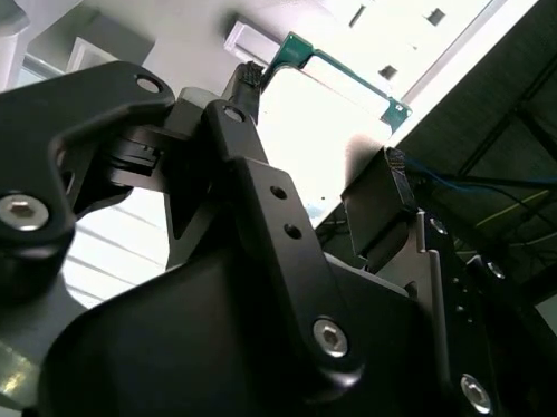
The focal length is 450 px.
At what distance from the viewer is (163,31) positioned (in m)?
0.259

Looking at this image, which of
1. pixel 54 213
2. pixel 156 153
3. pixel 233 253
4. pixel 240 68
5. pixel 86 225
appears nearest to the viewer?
pixel 54 213

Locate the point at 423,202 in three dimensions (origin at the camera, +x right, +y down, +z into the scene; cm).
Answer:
(45.6, -1.8, 139.3)

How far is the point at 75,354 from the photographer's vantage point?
57mm

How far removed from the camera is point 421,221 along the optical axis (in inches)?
4.99

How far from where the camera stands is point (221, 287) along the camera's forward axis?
0.251ft

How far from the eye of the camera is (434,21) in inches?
10.35

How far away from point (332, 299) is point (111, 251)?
1.108 ft

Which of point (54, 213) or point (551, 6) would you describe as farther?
point (551, 6)

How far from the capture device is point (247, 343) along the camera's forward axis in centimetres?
7.0

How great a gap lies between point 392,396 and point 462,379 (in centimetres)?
1.3

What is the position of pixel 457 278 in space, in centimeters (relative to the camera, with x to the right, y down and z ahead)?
(4.3, 1.7, 10.6)

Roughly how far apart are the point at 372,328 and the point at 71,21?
0.818ft

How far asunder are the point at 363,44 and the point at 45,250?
0.812 feet

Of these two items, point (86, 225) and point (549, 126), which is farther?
point (549, 126)

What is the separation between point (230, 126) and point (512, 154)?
1.374 meters

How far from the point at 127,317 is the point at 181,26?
0.231 m

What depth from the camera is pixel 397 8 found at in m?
0.258

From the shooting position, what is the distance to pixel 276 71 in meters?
0.140

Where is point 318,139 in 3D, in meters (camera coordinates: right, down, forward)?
(0.014, -0.023, 0.153)

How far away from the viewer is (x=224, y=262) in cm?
8.2

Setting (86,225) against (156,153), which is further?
(86,225)

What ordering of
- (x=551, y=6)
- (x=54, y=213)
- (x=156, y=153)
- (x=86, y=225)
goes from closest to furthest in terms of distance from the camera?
(x=54, y=213), (x=156, y=153), (x=86, y=225), (x=551, y=6)
